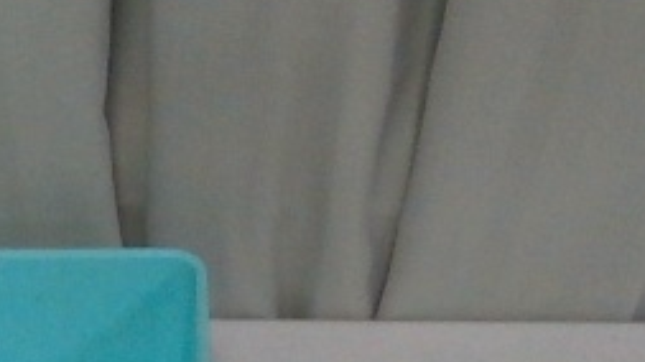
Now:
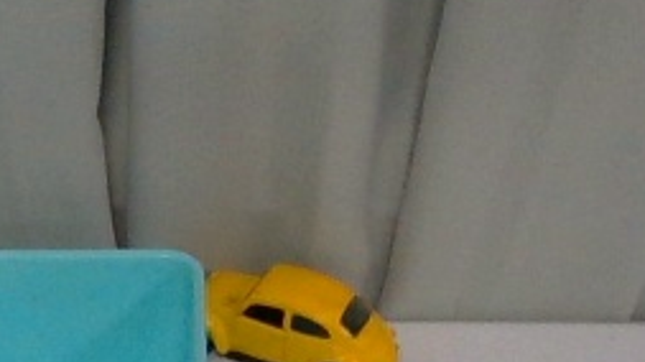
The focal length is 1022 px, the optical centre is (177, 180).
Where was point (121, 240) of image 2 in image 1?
[126, 240]
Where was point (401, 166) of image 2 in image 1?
[403, 166]
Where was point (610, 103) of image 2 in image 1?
[613, 103]
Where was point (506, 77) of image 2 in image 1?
[508, 77]
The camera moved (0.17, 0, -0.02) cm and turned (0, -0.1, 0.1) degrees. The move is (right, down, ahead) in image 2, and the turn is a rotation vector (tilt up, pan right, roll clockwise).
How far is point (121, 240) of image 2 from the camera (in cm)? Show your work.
Same point in image 1: (126, 240)
Lens distortion: small
With the camera's turn undone = (126, 240) rotated by (0, 0.1, -0.1) degrees = (128, 240)
Shift in x = 128 - 121 = 7 px, too small to triangulate
Estimated depth ≈ 48.6 cm
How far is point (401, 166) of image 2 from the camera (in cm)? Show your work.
Same point in image 1: (403, 166)
Lens distortion: small
With the camera's turn undone = (403, 166) rotated by (0, 0.1, -0.1) degrees = (405, 166)
Shift in x = 405 - 401 = 4 px, too small to triangulate
Estimated depth ≈ 46.7 cm
